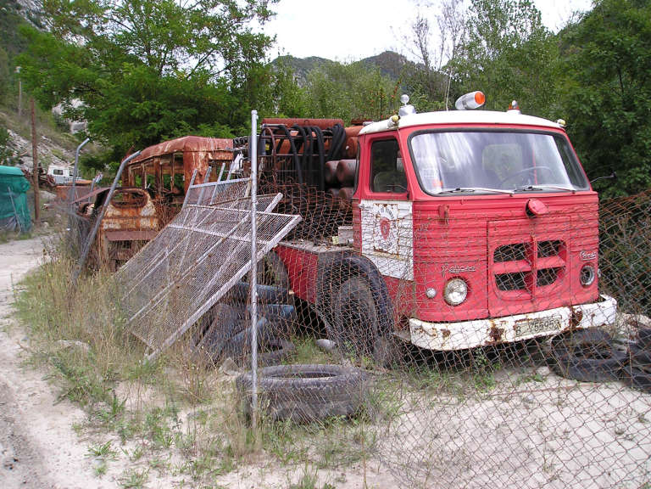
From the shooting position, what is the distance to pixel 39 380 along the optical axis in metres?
5.13

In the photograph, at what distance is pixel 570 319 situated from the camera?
4547 millimetres

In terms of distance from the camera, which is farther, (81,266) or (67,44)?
(67,44)

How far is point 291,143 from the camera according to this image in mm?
6809

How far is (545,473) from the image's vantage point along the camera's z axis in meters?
3.29

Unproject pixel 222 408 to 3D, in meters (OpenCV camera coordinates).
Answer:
(-0.79, 1.26, 4.17)

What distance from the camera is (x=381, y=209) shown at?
511cm

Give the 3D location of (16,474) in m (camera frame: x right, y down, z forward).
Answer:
(-2.00, 1.49, 3.52)

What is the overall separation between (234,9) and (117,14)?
3.96m

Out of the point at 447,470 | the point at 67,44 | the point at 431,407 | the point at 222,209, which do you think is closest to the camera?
the point at 447,470

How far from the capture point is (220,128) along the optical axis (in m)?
17.3

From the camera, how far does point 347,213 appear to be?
627cm

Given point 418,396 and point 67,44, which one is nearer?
point 418,396

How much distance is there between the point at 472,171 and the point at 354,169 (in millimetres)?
1831

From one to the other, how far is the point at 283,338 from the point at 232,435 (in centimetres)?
206

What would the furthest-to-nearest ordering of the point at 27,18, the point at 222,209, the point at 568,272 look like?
the point at 27,18 → the point at 222,209 → the point at 568,272

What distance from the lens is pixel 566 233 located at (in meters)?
4.64

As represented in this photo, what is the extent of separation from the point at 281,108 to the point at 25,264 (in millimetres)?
10295

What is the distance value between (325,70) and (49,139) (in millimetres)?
33197

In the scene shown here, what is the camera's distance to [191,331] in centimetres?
493

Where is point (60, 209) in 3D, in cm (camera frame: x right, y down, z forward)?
(-500, -66, 1029)

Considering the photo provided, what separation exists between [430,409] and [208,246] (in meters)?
3.00

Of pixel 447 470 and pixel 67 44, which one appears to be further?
pixel 67 44
